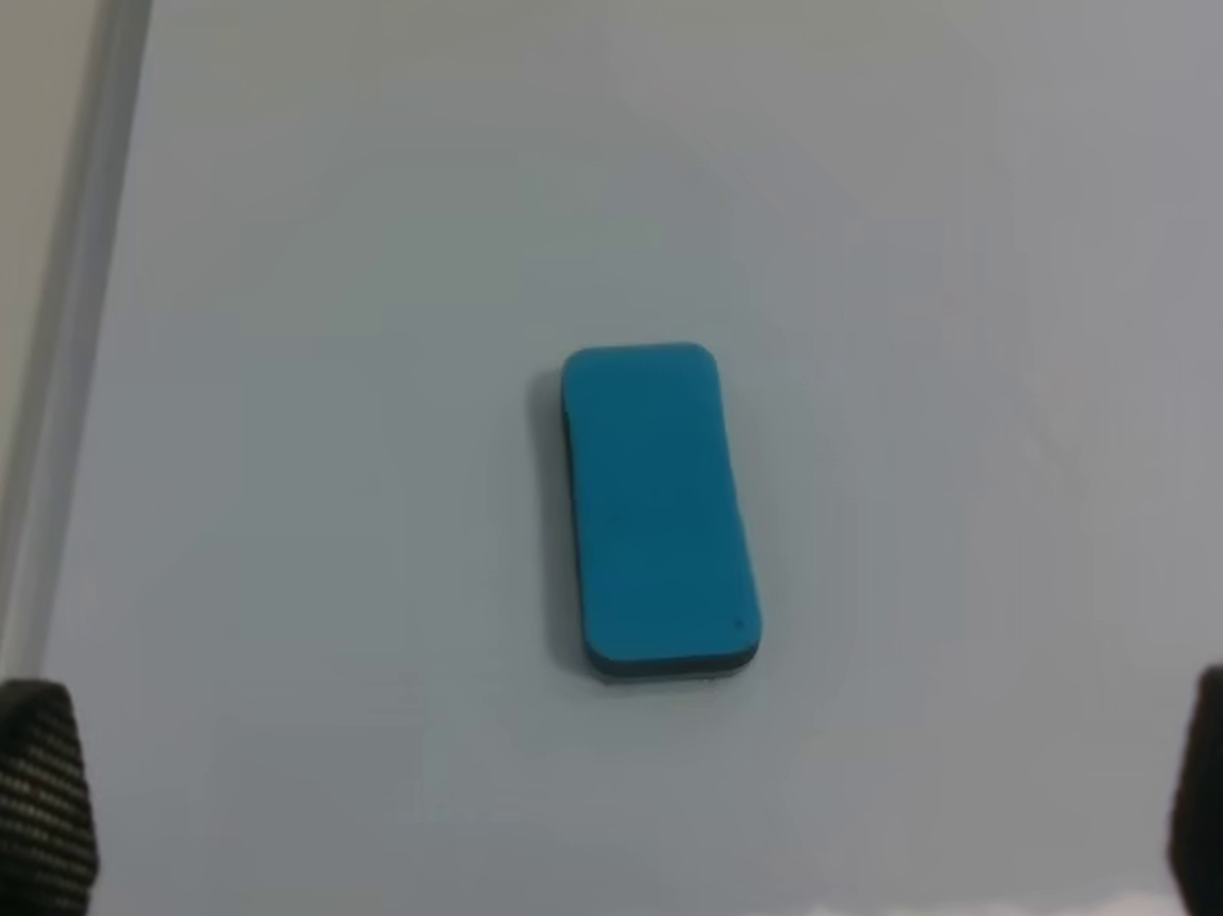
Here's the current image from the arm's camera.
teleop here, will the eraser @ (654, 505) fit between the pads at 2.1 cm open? no
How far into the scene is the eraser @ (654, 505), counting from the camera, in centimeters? Its depth is about 38.6 cm.
